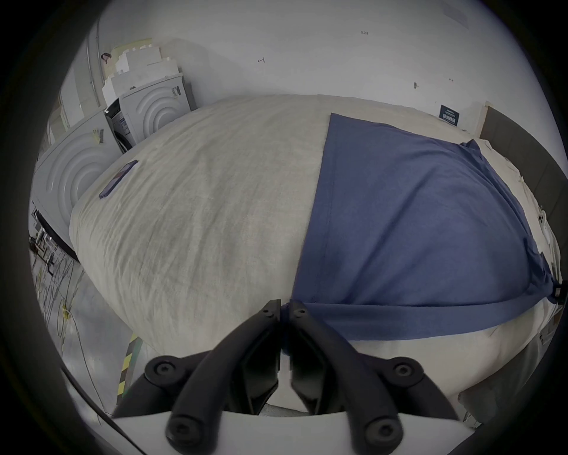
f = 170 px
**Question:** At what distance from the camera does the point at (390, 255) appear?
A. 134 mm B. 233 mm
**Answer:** A. 134 mm

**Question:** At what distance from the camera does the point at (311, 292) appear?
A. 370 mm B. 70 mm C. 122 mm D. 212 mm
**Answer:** C. 122 mm

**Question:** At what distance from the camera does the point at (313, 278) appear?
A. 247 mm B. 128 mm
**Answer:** B. 128 mm

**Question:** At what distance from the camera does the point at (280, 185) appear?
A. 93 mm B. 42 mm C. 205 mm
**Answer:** C. 205 mm

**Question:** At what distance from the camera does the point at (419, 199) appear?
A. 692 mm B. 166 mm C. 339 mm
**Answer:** B. 166 mm

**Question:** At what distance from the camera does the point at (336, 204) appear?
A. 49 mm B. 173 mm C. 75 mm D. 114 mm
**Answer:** B. 173 mm

